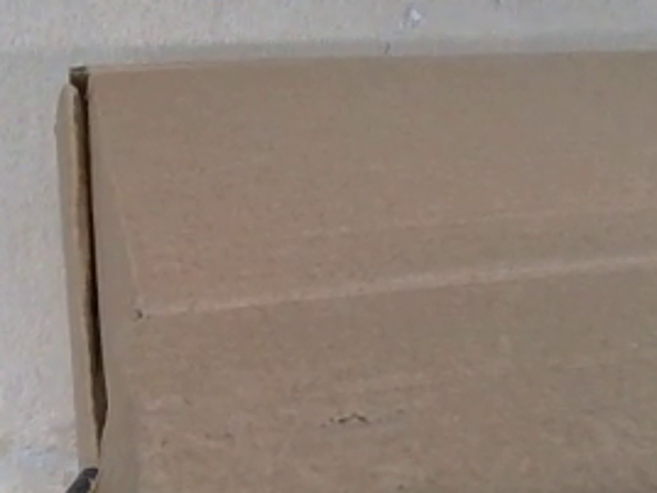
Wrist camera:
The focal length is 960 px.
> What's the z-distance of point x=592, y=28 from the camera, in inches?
10.7 in
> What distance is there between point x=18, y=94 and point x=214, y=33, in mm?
51 mm
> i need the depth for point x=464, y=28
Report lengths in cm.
26.0 cm
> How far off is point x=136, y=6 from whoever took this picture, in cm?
23.7 cm
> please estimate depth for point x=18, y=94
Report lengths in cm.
22.4 cm
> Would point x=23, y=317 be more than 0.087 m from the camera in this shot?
yes
